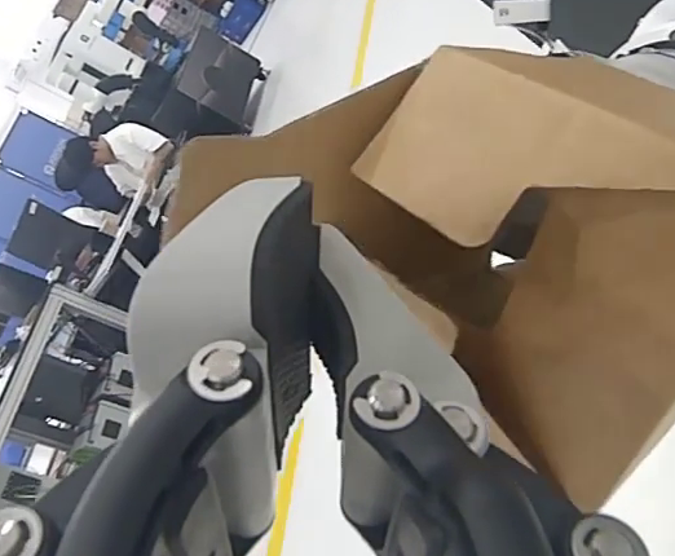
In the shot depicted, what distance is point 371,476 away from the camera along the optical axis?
88mm

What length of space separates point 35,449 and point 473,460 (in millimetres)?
3906

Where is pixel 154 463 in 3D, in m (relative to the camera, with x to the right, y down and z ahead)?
(-0.023, 0.024, 0.079)

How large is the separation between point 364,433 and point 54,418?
3.851m

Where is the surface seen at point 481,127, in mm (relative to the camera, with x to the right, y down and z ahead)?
(34, -35, 145)

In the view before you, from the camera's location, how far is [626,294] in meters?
0.131

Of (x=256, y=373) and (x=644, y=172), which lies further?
(x=644, y=172)

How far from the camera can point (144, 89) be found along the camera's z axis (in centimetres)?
450.5

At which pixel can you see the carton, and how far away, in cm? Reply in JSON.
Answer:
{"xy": [635, 274], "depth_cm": 13.0}

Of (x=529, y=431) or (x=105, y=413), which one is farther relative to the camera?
(x=105, y=413)

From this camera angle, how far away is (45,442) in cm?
329.9

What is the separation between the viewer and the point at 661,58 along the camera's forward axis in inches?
9.79

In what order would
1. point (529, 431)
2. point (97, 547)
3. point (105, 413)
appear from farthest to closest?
point (105, 413) → point (529, 431) → point (97, 547)

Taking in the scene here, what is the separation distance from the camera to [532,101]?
0.138 m

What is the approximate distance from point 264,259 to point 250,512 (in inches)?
1.58

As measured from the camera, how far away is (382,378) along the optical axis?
0.089 meters

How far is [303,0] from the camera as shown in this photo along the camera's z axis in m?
5.129
